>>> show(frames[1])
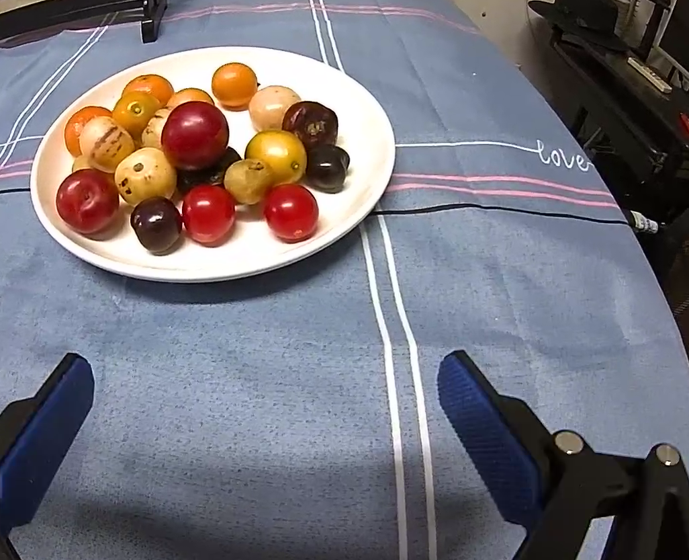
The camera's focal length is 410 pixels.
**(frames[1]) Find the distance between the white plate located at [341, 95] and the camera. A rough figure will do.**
Looking through the camera, the white plate located at [341, 95] is about 305 millimeters away.

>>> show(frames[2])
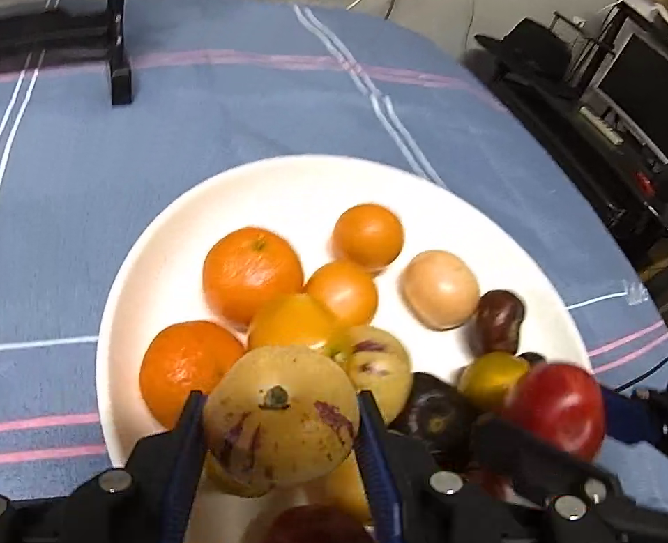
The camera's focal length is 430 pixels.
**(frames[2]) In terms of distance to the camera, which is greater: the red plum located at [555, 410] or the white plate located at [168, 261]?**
Seen from the camera, of the red plum located at [555, 410] and the white plate located at [168, 261] the further one is the white plate.

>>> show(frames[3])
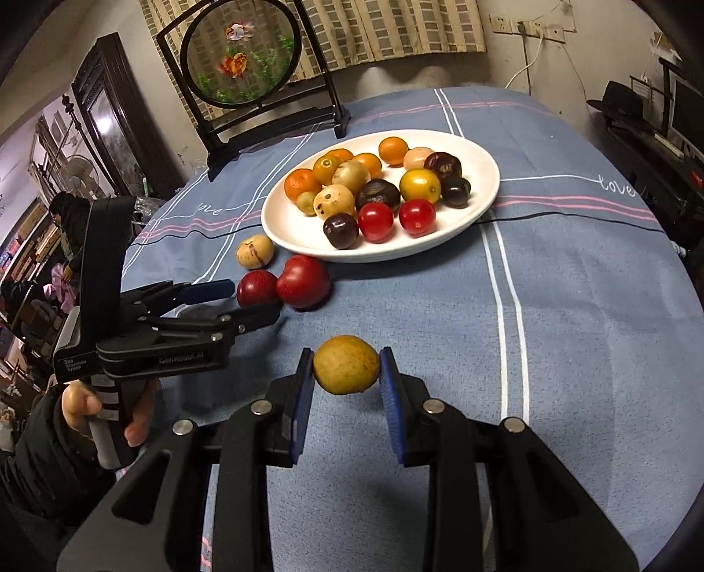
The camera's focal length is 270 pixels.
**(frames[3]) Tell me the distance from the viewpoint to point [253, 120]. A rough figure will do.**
Point [253, 120] is at a depth of 1123 millimeters.

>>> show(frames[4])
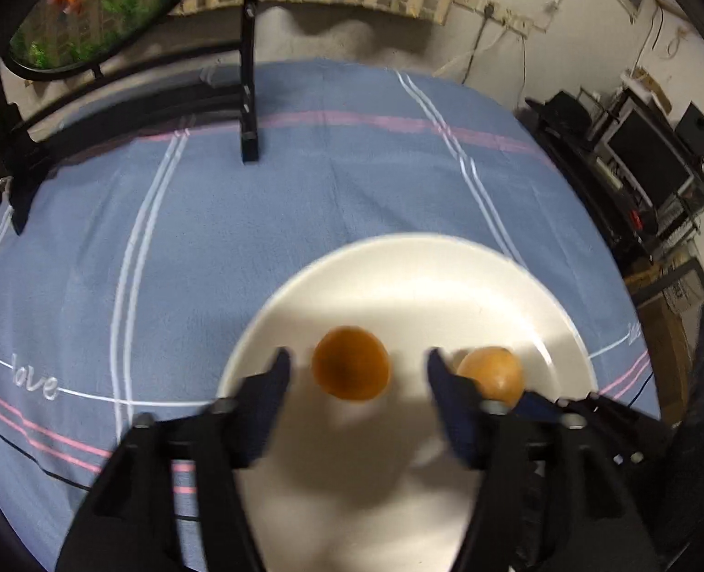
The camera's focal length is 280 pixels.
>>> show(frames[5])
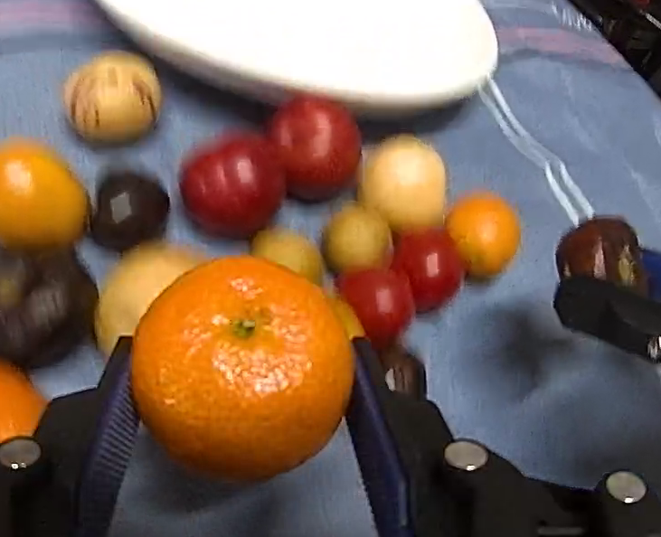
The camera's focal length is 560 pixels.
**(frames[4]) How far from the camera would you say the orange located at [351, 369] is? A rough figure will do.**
Relative to the camera, the orange located at [351, 369] sits at a depth of 120 millimeters.

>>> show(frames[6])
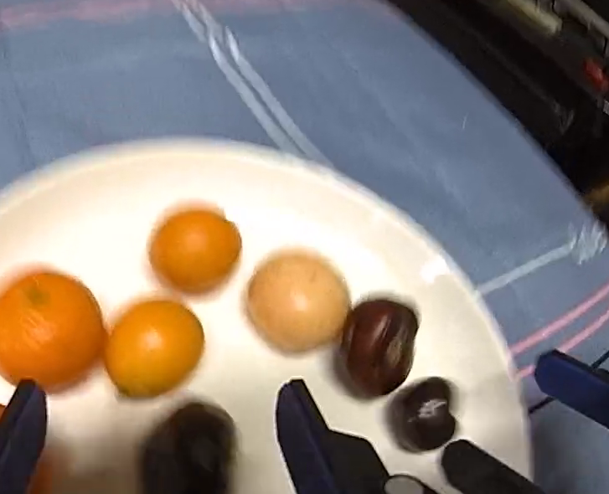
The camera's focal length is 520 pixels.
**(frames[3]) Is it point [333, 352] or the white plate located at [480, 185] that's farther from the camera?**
Measured from the camera, the farther of point [333, 352] and the white plate located at [480, 185] is the white plate located at [480, 185].

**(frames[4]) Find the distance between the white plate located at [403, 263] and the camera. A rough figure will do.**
The camera is separated from the white plate located at [403, 263] by 173 millimeters.

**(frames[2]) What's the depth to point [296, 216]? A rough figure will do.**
The camera is separated from point [296, 216] by 238 millimeters.

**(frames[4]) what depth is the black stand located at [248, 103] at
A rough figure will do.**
The depth at the black stand located at [248, 103] is 212 millimeters.

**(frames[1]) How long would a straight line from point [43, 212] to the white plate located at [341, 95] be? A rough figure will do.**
The distance of point [43, 212] from the white plate located at [341, 95] is about 234 millimeters.

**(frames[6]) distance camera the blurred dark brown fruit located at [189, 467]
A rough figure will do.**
Measured from the camera, the blurred dark brown fruit located at [189, 467] is 138 millimeters away.

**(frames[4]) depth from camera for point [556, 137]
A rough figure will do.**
Point [556, 137] lies at roughly 737 millimeters from the camera.

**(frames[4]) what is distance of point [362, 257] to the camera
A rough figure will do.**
The distance from the camera to point [362, 257] comes out to 162 millimeters.

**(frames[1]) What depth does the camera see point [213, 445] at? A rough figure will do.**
As far as I can tell, point [213, 445] is 172 millimeters from the camera.

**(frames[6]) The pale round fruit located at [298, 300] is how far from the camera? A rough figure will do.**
Looking through the camera, the pale round fruit located at [298, 300] is about 205 millimeters away.

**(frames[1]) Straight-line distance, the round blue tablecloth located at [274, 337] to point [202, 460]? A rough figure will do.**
The round blue tablecloth located at [274, 337] and point [202, 460] are 72 millimeters apart.

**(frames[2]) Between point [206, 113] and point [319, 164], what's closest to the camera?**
Weighing point [206, 113] against point [319, 164] for camera distance, the nearer is point [319, 164].

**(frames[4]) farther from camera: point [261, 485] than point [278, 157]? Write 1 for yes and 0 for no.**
0

